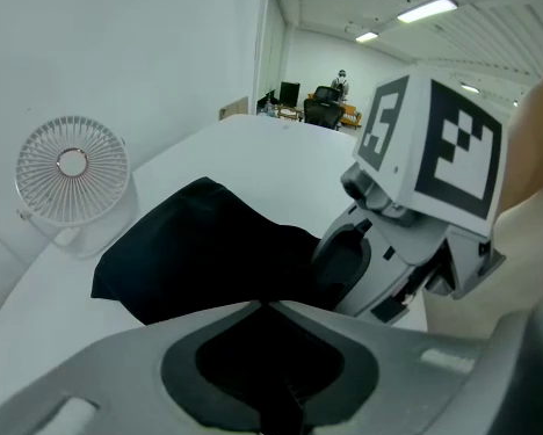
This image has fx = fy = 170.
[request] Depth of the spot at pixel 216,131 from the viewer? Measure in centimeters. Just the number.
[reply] 53.1
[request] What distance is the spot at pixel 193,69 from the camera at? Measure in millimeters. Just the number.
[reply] 539
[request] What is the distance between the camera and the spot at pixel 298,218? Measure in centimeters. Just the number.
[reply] 29.3
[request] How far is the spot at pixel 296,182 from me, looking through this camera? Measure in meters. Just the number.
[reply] 0.366
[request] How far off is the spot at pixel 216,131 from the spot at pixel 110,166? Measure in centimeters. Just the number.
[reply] 42.0
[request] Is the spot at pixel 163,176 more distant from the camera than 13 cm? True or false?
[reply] true
